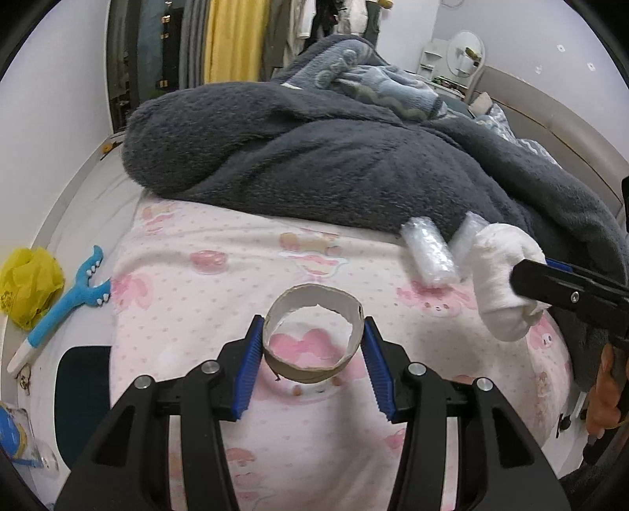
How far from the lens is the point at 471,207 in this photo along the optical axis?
204mm

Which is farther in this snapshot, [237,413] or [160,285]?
[160,285]

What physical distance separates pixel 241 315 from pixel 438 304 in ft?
0.52

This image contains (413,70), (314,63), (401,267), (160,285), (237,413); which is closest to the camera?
(237,413)

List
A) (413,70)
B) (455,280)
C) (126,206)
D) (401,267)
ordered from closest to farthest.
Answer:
(455,280) < (401,267) < (126,206) < (413,70)

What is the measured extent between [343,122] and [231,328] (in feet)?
0.79

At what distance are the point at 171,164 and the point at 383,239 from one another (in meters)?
0.22

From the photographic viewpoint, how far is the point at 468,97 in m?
1.28

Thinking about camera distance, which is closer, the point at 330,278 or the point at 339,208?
the point at 330,278

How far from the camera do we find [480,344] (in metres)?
0.16

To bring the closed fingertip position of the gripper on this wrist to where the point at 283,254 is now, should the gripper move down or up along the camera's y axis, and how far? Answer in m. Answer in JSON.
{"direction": "up", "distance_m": 0.040}

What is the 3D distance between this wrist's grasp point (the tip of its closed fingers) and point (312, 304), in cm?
1.1

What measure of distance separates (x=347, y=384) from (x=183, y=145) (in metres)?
0.23

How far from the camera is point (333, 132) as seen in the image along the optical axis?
22.3 centimetres

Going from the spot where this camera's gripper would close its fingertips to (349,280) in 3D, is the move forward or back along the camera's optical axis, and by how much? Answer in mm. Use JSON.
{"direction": "forward", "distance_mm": 57}

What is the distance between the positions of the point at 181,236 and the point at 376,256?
0.548ft

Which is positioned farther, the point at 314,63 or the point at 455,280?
the point at 314,63

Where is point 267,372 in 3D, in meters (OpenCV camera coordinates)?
(-0.025, 0.063, 0.124)

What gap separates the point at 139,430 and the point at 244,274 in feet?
0.43

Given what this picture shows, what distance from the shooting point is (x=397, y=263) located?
211 millimetres

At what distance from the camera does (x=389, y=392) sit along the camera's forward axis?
70mm

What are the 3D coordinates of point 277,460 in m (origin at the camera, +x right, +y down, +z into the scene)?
(-0.018, 0.102, 0.091)

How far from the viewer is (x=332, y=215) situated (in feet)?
0.73

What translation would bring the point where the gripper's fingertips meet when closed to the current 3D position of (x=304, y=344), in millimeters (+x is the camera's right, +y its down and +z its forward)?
(-5, 16, 11)

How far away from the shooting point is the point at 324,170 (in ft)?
0.68

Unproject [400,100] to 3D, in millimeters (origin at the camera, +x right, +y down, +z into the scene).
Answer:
(182, -336, 400)

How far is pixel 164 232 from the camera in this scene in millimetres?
189
